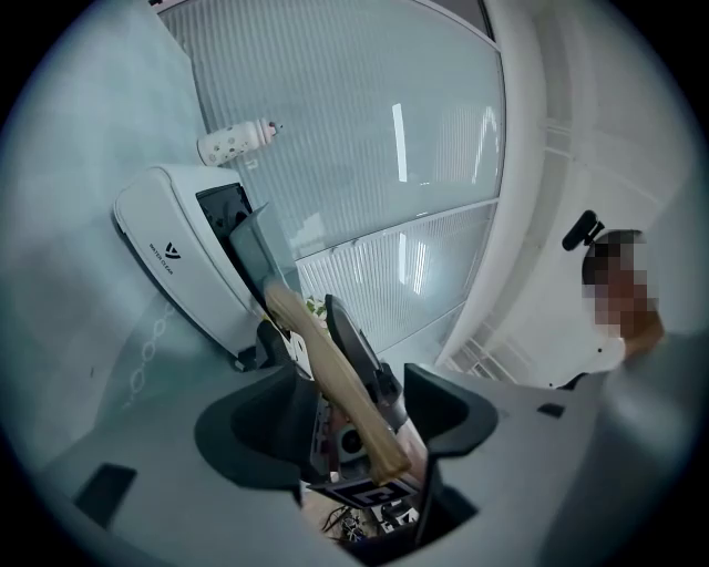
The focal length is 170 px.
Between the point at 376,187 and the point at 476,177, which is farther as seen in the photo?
the point at 476,177

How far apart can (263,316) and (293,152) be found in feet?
1.737

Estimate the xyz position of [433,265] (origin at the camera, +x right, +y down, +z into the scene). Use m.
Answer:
(0.538, -0.127, 1.052)

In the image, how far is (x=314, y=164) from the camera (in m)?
0.479

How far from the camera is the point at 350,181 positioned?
1.825 ft

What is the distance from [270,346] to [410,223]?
0.816 m

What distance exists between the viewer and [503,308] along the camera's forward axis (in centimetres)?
222.6

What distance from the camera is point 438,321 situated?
1.642 meters

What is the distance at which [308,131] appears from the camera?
40.8 centimetres

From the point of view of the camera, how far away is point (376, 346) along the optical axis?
52.29 inches

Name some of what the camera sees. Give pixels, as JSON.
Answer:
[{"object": "handle", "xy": [332, 372]}]

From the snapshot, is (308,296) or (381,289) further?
(381,289)

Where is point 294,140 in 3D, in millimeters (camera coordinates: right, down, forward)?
(-184, -451, 410)

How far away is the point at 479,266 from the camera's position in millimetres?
1357

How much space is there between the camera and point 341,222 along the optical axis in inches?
25.05

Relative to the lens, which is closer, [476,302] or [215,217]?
[215,217]

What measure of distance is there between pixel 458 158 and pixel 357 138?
57.5 cm

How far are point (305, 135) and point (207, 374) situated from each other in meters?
0.634
